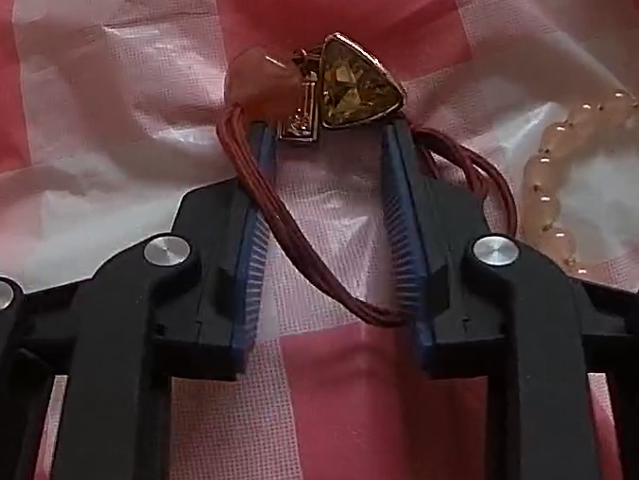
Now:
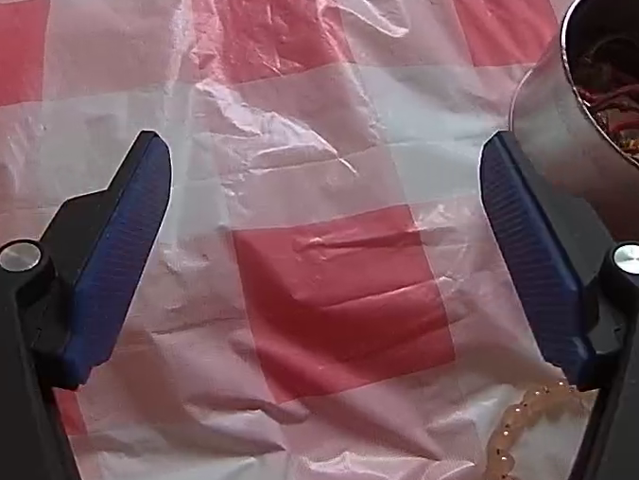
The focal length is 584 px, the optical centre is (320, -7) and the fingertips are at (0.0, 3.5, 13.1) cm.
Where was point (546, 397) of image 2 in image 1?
[600, 116]
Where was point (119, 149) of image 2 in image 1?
out of view
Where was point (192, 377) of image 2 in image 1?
[143, 75]
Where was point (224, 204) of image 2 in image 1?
out of view
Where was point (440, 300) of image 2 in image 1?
out of view
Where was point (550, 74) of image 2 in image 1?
out of view
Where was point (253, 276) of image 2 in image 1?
out of view
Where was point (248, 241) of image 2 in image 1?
out of view
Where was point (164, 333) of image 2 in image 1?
[119, 27]
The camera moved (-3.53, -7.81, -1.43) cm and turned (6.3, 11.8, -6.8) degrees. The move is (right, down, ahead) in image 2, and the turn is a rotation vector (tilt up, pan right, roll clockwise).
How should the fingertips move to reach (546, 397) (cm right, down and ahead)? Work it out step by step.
Match in image 1: (600, 116)
Lens distortion: too large to triangulate
Estimated depth ≈ 14.0 cm
Right of the camera ≈ 7.1 cm
Down from the camera ≈ 12.6 cm
Offset = (right, down, depth) − fingertips = (7.1, 12.6, 14.0) − (0.0, 3.5, 13.1) = (7.1, 9.1, 0.9) cm
Between the fingers? no
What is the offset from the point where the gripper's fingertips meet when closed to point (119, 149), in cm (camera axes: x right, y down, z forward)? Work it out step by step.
Match in image 1: out of view, so can't triangulate
Estimated depth ≈ 16.9 cm
Right of the camera ≈ -6.2 cm
Down from the camera ≈ 4.8 cm
Offset = (right, down, depth) − fingertips = (-6.2, 4.8, 16.9) − (0.0, 3.5, 13.1) = (-6.2, 1.3, 3.8) cm
Between the fingers? no
